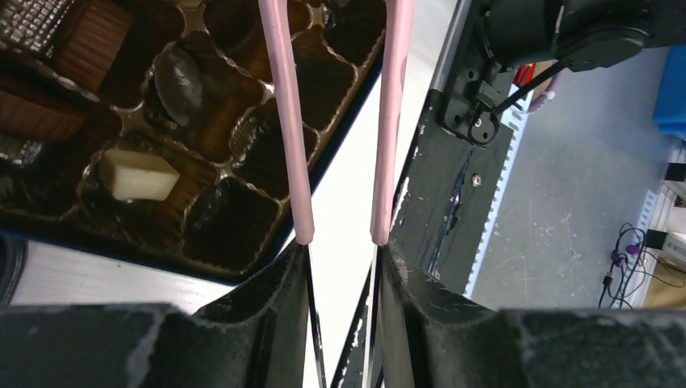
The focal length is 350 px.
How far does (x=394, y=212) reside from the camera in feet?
0.95

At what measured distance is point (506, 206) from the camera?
1.180 ft

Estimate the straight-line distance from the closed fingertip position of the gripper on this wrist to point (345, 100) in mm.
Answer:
79

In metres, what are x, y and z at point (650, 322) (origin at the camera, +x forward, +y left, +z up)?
(0.034, -0.029, -0.012)

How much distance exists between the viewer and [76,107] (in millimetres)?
140

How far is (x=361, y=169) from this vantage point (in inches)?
10.59

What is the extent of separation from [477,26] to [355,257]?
218 mm

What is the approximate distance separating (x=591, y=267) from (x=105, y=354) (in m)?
0.57

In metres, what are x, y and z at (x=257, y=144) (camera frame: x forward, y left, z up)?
(0.182, 0.047, 0.027)

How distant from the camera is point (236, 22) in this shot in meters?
0.18

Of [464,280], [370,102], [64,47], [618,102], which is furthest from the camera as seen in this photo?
[618,102]

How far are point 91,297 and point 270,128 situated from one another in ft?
0.45

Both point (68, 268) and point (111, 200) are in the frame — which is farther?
point (68, 268)

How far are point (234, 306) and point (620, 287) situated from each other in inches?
24.96

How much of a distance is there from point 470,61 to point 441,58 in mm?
26

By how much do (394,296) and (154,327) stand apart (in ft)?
0.20

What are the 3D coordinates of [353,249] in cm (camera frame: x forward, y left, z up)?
(27.7, -0.4, -4.3)

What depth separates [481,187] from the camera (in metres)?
0.34

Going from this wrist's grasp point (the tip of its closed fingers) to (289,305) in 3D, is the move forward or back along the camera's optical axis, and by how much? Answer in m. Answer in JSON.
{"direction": "back", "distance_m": 0.073}

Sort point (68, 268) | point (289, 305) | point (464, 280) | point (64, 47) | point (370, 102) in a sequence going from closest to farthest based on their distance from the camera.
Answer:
point (289, 305), point (64, 47), point (68, 268), point (370, 102), point (464, 280)

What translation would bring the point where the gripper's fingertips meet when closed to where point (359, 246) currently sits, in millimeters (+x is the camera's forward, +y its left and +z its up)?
(129, -11, -22)

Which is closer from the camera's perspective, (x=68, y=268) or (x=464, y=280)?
(x=68, y=268)

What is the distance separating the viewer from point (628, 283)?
535 millimetres

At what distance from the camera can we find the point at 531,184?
1.236 ft

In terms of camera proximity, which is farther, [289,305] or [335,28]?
[335,28]

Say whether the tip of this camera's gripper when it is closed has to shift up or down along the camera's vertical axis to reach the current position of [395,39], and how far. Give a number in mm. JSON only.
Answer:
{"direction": "up", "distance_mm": 63}

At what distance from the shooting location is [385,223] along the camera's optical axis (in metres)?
0.12
